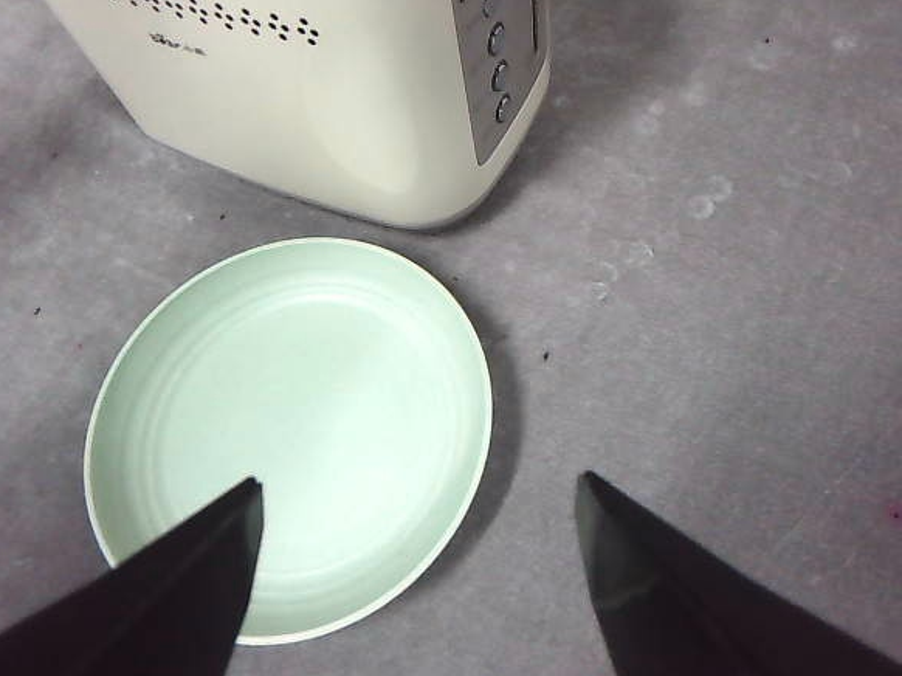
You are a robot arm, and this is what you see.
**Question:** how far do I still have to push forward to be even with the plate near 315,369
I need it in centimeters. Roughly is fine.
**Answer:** Roughly 23 centimeters ahead of the tips.

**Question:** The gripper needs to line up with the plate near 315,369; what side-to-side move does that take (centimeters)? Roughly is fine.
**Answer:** Just about 5 centimeters left.

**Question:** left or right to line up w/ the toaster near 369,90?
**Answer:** Left, judging by the image.

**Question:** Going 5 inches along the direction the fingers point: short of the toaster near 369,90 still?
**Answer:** Yes.

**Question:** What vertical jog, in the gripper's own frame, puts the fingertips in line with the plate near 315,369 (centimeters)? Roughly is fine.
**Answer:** Go 8 centimeters down.

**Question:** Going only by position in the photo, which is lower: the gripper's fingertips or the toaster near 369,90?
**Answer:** The gripper's fingertips are lower in the photo.

